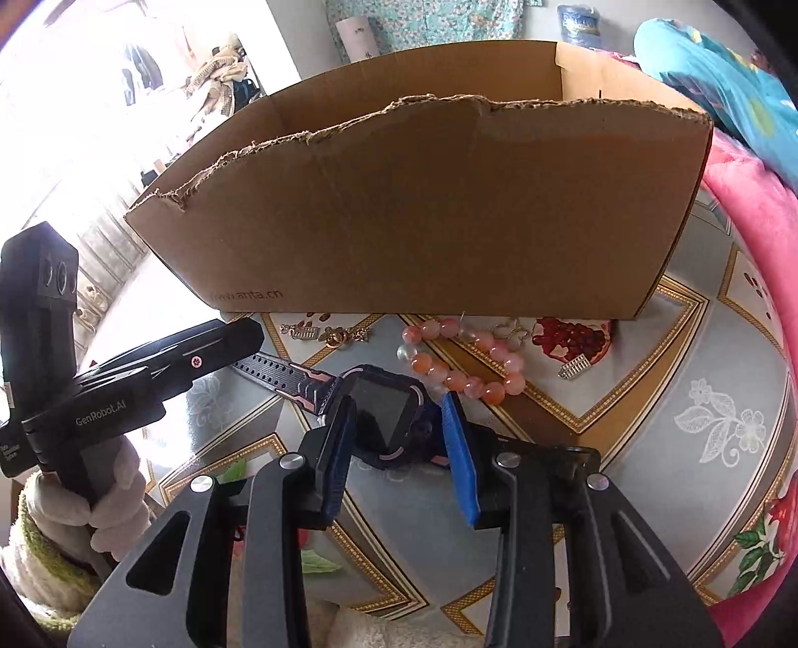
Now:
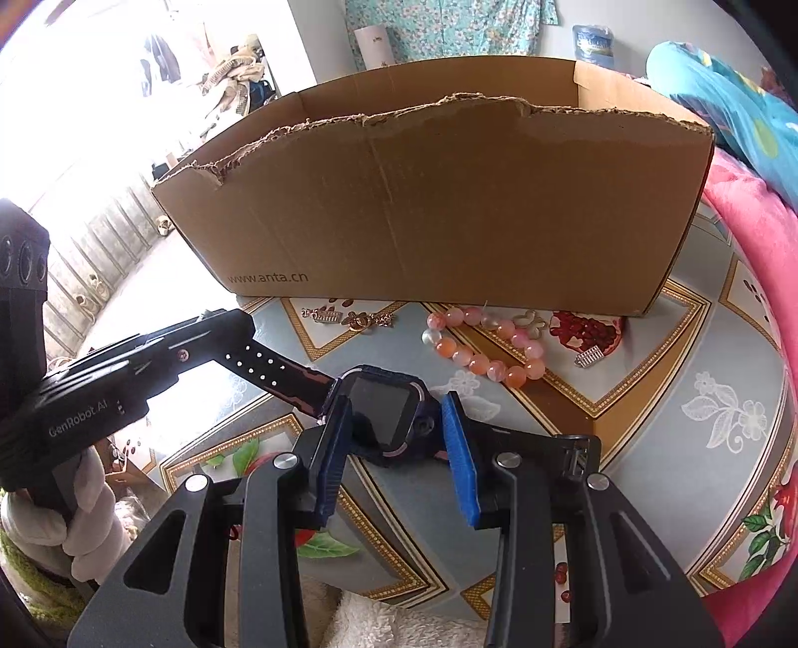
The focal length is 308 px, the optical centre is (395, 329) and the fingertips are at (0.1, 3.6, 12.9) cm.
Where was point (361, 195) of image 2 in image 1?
[322, 216]
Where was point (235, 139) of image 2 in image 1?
[196, 162]
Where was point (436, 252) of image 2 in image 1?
[406, 268]
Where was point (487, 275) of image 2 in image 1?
[463, 287]
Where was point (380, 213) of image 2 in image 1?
[341, 230]
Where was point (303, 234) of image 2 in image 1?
[272, 255]
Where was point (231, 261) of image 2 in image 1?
[208, 280]
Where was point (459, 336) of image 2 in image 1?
[436, 349]
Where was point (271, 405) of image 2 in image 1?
[258, 424]
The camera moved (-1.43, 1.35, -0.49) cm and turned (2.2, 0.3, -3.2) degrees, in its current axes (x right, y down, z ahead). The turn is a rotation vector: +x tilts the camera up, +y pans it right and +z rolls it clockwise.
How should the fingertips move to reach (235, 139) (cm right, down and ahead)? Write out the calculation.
Same point in image 1: (196, 162)
Lens distortion: too large to triangulate
Depth by eye ≈ 19.8 cm
Right of the camera ≈ -13.6 cm
Down from the camera ≈ -16.2 cm
From the fingertips = (right, down, depth) - fingertips = (-13.6, -16.2, 19.8) - (0.1, 3.6, 12.9) = (-13.7, -19.8, 6.9) cm
Between the fingers? no
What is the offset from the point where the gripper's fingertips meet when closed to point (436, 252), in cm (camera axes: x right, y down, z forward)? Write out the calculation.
Same point in image 1: (406, 268)
Lens distortion: small
Without the rotation = (406, 268) rotated by (-2.2, -0.3, 3.2) degrees = (407, 281)
Disparity in x = 407 - 436 = -29 px
Pixels from centre = 407 - 395 = 12 px
Depth = (focal length * move right - pixels from centre * move ahead) / disparity = (308 * (-1.43) - 12 * (-0.49)) / (-29) = (-440.44 - (-5.88)) / (-29) = -434.56 / (-29) = 15.0 cm
Right of the camera = (x - centre x) * depth / focal length = (436 - 395) * 15.0 / 308 = 2.0 cm
Down from the camera = (y - centre y) * depth / focal length = (252 - 329) * 15.0 / 308 = -3.8 cm
From the fingertips = (right, down, depth) - fingertips = (2.0, -3.8, 15.0) - (0.1, 3.6, 12.9) = (1.9, -7.4, 2.1) cm
Between the fingers? no
